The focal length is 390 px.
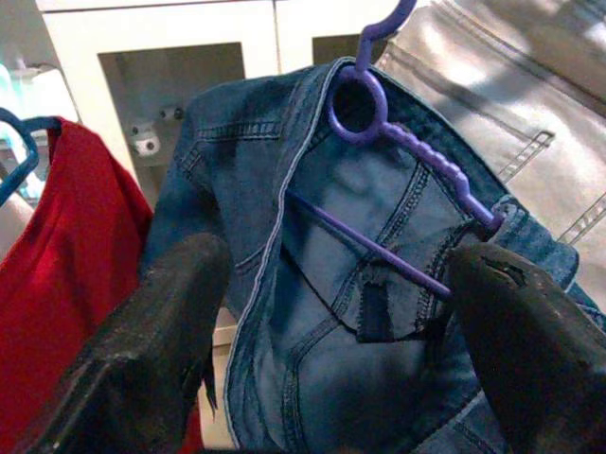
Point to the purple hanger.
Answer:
(420, 149)

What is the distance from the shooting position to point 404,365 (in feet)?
0.62

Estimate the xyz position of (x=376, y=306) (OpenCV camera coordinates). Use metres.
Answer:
(0.038, 0.043, 0.212)

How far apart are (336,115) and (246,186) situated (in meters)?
0.08

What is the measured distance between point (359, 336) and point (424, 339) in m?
0.04

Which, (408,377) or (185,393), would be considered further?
(408,377)

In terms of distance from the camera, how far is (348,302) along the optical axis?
0.724 ft

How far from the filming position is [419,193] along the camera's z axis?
213 mm

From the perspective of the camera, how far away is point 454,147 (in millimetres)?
201

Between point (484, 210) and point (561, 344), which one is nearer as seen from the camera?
point (561, 344)

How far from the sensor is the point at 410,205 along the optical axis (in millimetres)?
215

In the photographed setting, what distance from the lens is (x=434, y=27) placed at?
0.945 feet

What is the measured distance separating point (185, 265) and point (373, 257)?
152 millimetres

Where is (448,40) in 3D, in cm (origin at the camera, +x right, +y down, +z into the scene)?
(10.4, -13.8, 28.3)

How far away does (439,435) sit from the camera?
16.2 cm

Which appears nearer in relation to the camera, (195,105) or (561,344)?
(561,344)

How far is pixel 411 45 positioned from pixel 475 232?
0.576ft

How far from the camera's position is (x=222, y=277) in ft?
0.31
